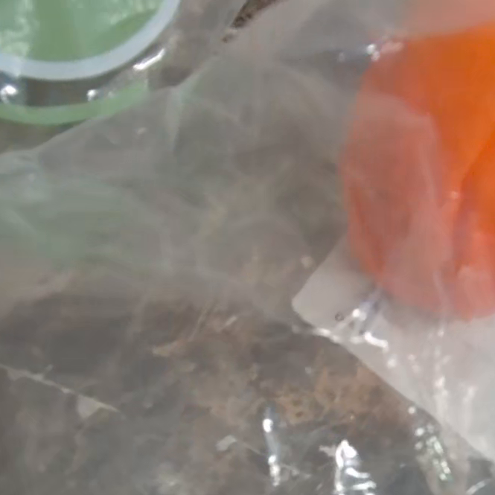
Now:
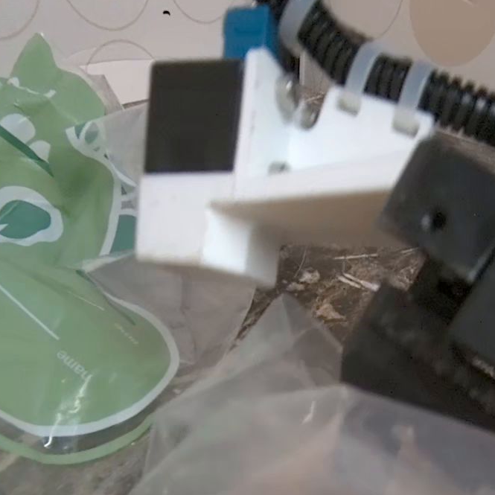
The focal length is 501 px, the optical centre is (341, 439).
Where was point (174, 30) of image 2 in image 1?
out of view
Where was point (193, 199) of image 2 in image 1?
out of view
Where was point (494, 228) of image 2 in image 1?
moved
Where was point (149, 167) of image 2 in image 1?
moved
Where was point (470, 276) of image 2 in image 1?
moved
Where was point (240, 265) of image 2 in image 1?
moved
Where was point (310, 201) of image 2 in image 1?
moved
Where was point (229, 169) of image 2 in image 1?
out of view
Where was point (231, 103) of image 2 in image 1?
moved
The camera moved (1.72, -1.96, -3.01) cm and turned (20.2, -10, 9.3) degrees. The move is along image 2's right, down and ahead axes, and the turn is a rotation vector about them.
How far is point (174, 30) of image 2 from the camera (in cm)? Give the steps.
Match in image 1: out of view, so can't triangulate
Depth by eye ≈ 52.6 cm
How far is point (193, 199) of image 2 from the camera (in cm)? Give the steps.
Match in image 1: out of view, so can't triangulate
Depth by eye ≈ 11.6 cm
